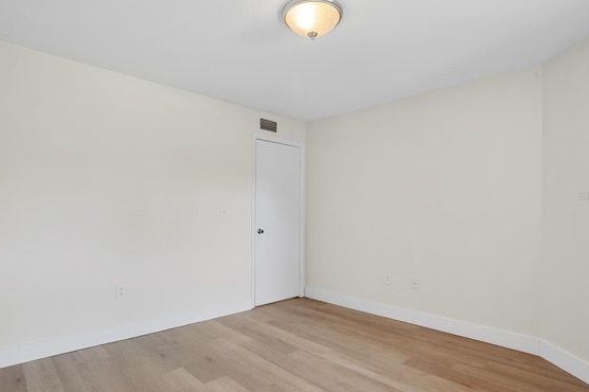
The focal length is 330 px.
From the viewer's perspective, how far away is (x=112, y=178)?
3.13 meters

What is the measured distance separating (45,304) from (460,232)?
3.97 meters

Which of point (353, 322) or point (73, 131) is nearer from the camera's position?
point (73, 131)

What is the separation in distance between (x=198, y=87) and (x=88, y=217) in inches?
69.0

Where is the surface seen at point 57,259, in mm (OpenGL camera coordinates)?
(-2063, -548, -2782)

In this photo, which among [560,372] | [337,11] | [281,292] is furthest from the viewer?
[281,292]

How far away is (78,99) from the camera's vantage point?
295cm

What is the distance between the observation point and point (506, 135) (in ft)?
10.7

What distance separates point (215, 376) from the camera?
8.10 ft

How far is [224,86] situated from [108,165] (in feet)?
4.73

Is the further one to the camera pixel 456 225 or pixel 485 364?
pixel 456 225

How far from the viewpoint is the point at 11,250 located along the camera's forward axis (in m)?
2.57

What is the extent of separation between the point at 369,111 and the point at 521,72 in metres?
1.65

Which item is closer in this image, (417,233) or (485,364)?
(485,364)

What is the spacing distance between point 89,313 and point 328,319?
2.51m

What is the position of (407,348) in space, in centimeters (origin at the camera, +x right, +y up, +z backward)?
(104, -141, -312)

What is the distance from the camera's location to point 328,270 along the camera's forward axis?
474 centimetres

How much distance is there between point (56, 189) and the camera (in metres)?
2.80

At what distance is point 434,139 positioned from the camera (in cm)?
376

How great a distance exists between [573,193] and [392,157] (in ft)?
5.81

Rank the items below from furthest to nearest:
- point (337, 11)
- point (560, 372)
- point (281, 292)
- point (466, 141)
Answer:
point (281, 292)
point (466, 141)
point (560, 372)
point (337, 11)

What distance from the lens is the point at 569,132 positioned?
9.17 feet

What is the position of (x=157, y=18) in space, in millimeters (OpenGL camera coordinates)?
(-966, 1247, -2279)
